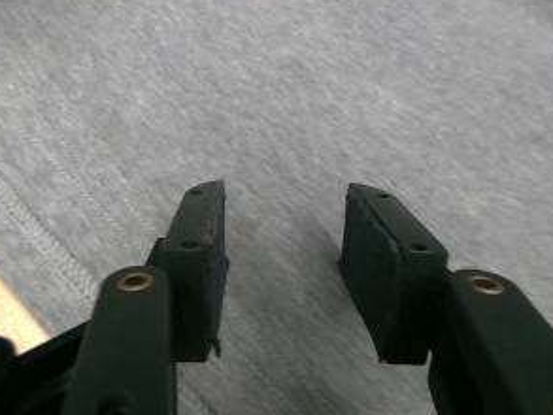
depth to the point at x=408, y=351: 7.8 cm
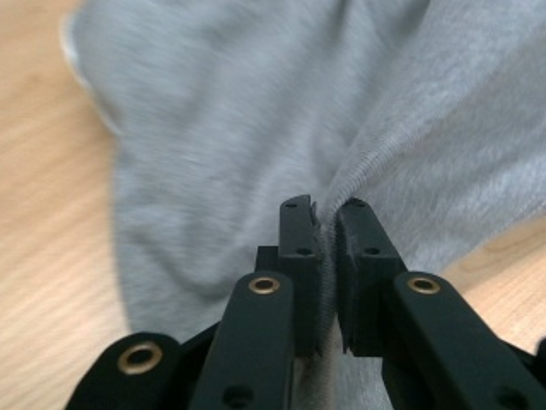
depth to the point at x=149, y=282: 14.5 cm
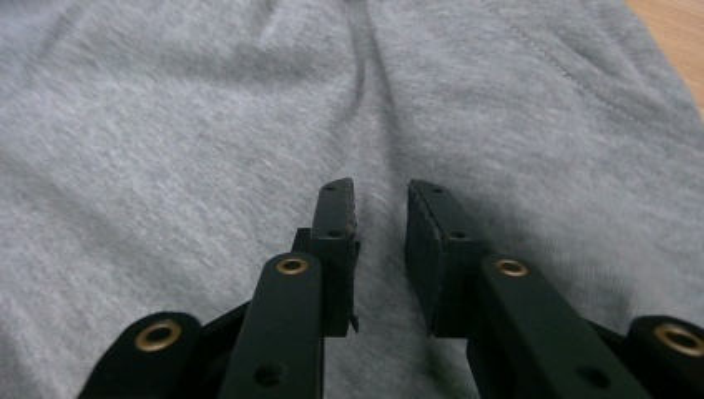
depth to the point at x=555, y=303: 6.2 cm
